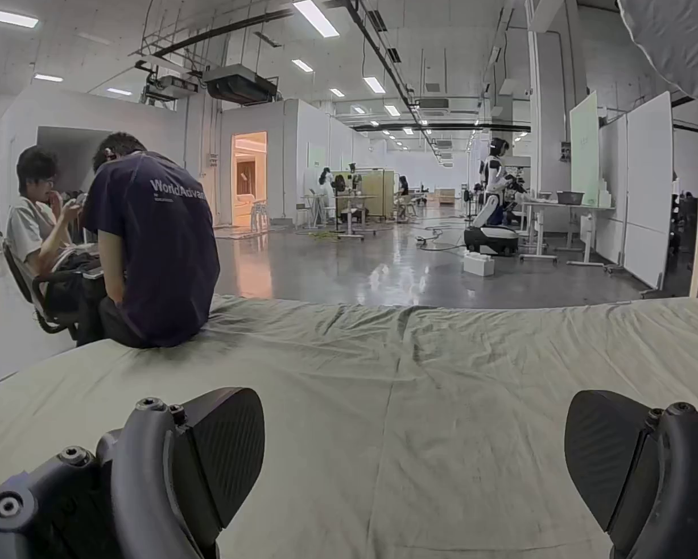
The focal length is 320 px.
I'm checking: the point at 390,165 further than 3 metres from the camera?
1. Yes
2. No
1
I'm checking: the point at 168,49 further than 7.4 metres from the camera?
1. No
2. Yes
1
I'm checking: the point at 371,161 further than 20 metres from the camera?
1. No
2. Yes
1
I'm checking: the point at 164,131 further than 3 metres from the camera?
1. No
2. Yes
2
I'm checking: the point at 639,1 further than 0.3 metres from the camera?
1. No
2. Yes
2
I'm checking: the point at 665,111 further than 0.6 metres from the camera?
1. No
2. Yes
2
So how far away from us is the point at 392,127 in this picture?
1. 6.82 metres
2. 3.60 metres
1
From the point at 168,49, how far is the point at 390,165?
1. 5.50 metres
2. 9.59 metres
1
